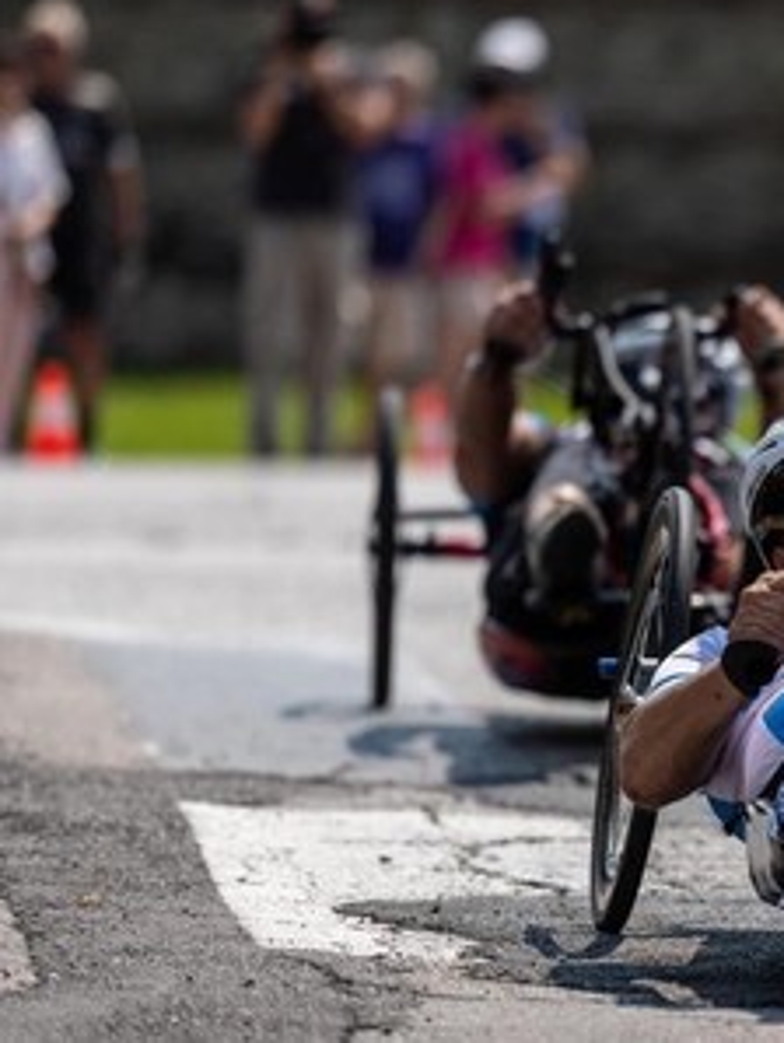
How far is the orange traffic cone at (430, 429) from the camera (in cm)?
2498.4
